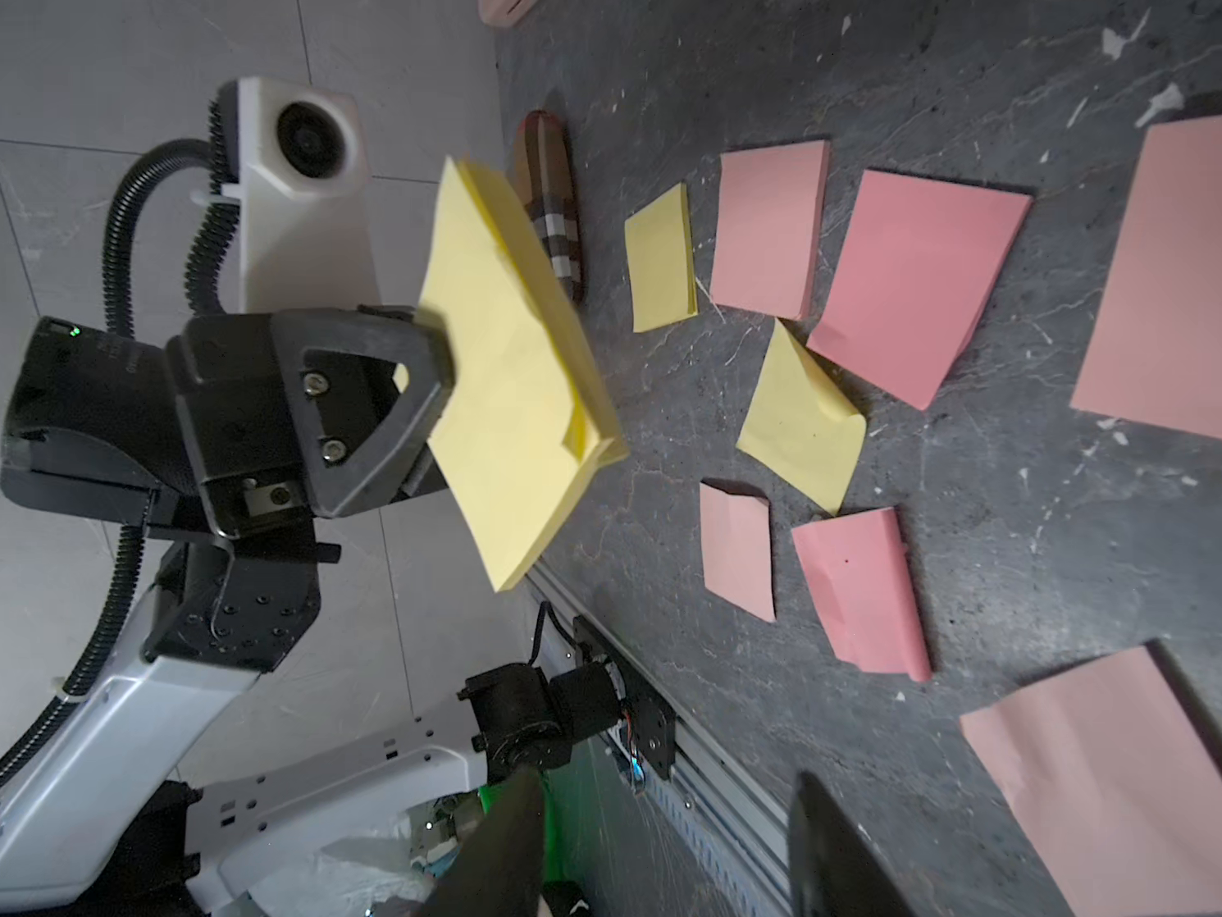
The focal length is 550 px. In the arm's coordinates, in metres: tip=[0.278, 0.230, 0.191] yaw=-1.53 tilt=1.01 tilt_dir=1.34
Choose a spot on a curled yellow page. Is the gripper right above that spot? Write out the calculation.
Curled yellow page: pixel (527, 432)
Spot straight below the gripper: (1121, 568)
Gap right in the image ≈ -0.074 m
Gap up in the image ≈ 0.049 m
Image right, in the arm's axes = (cos(yaw), sin(yaw)) = (cos(-1.53), sin(-1.53)) = (0.041, -0.999)
Image up, in the arm's axes = (-sin(yaw), cos(yaw)) = (0.999, 0.041)
Move = gap right * image right + gap up * image up = -0.074 * (0.041, -0.999) + 0.049 * (0.999, 0.041) = (0.046, 0.076) m
New position = tip + move = (0.278, 0.230) + (0.046, 0.076) = (0.324, 0.306) m
Distance to move = sqrt(0.046^2 + 0.076^2) = 0.089 m
Lined up (within 0.02 m)? 0.089 >= 0.02, so no
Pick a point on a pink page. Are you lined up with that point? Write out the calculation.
Pink page: pixel (932, 234)
Spot straight below the gripper: (1121, 568)
Gap right in the image ≈ -0.081 m
Gap up in the image ≈ 0.112 m
Image right, in the arm's axes = (cos(yaw), sin(yaw)) = (cos(-1.53), sin(-1.53)) = (0.041, -0.999)
Image up, in the arm's axes = (-sin(yaw), cos(yaw)) = (0.999, 0.041)
Move = gap right * image right + gap up * image up = -0.081 * (0.041, -0.999) + 0.112 * (0.999, 0.041) = (0.109, 0.086) m
New position = tip + move = (0.278, 0.230) + (0.109, 0.086) = (0.387, 0.316) m
Distance to move = sqrt(0.109^2 + 0.086^2) = 0.139 m
Lined up (within 0.02 m)? 0.139 >= 0.02, so no
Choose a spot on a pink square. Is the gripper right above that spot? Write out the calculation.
Pink square: pixel (773, 180)
Spot straight below the gripper: (1121, 568)
Gap right in the image ≈ -0.176 m
Gap up in the image ≈ 0.150 m
Image right, in the arm's axes = (cos(yaw), sin(yaw)) = (cos(-1.53), sin(-1.53)) = (0.041, -0.999)
Image up, in the arm's axes = (-sin(yaw), cos(yaw)) = (0.999, 0.041)
Move = gap right * image right + gap up * image up = -0.176 * (0.041, -0.999) + 0.150 * (0.999, 0.041) = (0.143, 0.182) m
New position = tip + move = (0.278, 0.230) + (0.143, 0.182) = (0.421, 0.412) m
Distance to move = sqrt(0.143^2 + 0.182^2) = 0.231 m
Lined up (within 0.02 m)? 0.231 >= 0.02, so no
